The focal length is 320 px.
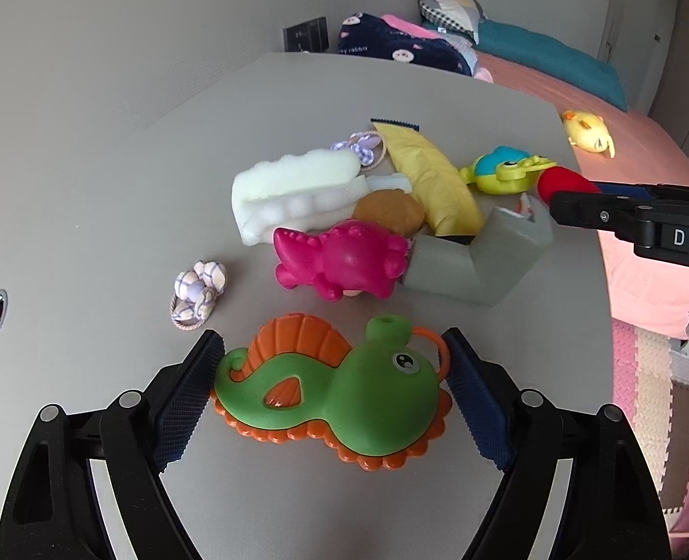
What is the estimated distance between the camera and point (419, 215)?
179 mm

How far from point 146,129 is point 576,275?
460 mm

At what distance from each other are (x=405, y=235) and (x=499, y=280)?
0.06 m

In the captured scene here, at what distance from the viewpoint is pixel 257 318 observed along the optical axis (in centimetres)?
16.1

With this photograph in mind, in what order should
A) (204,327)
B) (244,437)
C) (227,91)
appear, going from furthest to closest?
(227,91), (204,327), (244,437)

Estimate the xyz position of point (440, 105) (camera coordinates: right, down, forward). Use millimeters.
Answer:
(110, -195, 305)

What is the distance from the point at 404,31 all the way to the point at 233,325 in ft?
2.36

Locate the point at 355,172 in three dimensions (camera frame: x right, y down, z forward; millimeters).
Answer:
(7, -66, 187)

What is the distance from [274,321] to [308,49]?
0.66m

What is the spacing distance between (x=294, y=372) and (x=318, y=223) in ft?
0.34

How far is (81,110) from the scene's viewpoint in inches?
8.10

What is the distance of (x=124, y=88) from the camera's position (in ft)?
0.80

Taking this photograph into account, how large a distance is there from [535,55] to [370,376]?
206.3cm

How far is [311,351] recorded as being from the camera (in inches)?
3.64

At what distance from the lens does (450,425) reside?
0.13 m

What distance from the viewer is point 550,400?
131 mm

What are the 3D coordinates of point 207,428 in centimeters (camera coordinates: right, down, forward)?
(-6.4, 7.1, 12.7)

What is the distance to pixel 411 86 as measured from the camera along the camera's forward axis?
337mm

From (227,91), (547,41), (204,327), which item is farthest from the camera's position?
(547,41)

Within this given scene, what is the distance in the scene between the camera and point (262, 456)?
0.398 ft

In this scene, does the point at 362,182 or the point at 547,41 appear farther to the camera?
the point at 547,41

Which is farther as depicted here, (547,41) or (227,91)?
(547,41)

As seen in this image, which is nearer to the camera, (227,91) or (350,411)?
(350,411)
